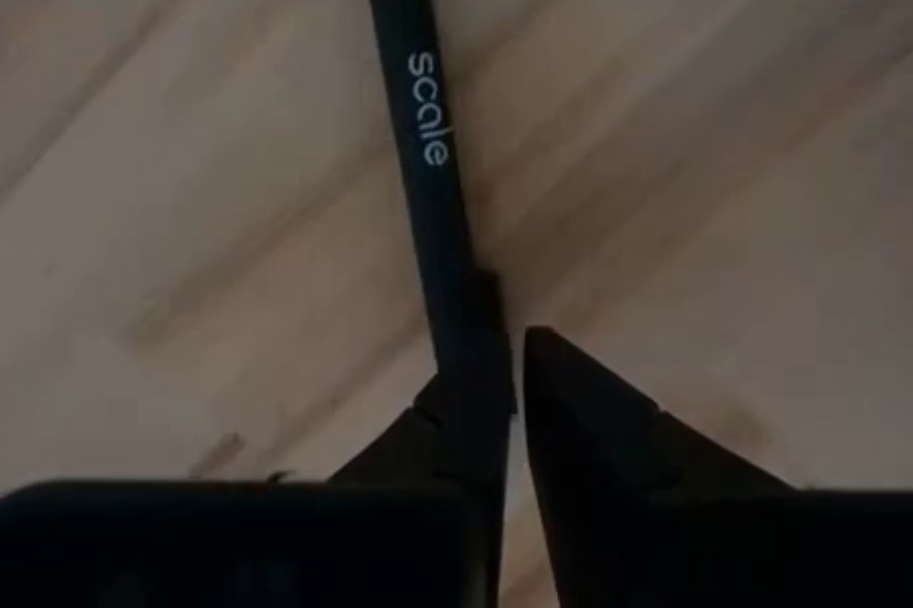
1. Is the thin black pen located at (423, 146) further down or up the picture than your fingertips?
The thin black pen located at (423, 146) is further up in the picture.
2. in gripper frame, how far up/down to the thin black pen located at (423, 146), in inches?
The up/down offset of the thin black pen located at (423, 146) from the tool axis, in the tool frame, is 1.4 inches up.
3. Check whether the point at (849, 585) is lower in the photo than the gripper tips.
Yes.
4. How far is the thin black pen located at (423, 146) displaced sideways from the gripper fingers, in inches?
0.7 inches left to line up with the thin black pen located at (423, 146).
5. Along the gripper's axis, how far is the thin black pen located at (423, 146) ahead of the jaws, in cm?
0.7 centimeters or so.
